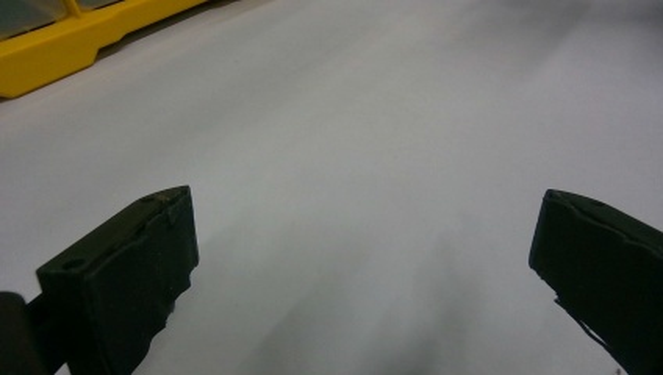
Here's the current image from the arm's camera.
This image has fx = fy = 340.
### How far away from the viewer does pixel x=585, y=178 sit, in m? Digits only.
0.184

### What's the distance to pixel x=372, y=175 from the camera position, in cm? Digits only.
17.6

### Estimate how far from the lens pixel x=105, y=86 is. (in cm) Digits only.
21.1

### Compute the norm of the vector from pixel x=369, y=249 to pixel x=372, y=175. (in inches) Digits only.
1.7

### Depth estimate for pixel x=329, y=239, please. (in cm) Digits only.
15.0

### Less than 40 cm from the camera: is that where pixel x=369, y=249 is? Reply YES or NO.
YES

